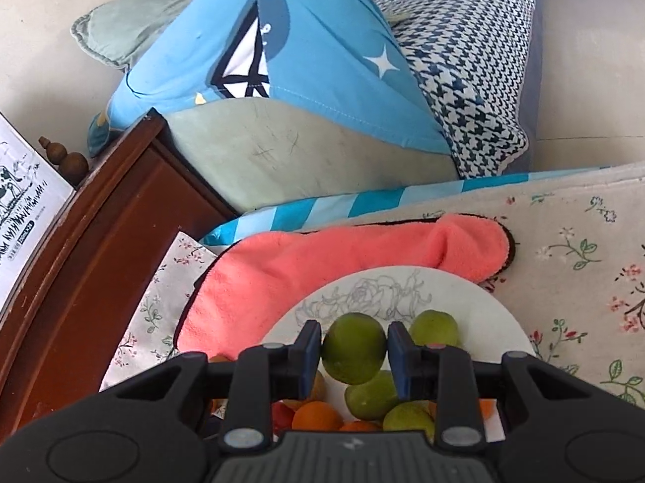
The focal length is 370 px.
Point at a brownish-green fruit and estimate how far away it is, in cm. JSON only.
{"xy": [432, 326], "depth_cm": 18.5}
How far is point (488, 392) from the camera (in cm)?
8.7
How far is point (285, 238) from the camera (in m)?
0.346
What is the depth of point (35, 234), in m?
0.323
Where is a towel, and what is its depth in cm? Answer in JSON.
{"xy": [267, 272], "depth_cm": 30.3}
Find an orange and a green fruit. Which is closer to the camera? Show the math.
Orange: pixel (317, 416), depth ≈ 18.7 cm
Green fruit: pixel (355, 342), depth ≈ 13.5 cm
Depths: 13.5 < 18.7
Closer: green fruit
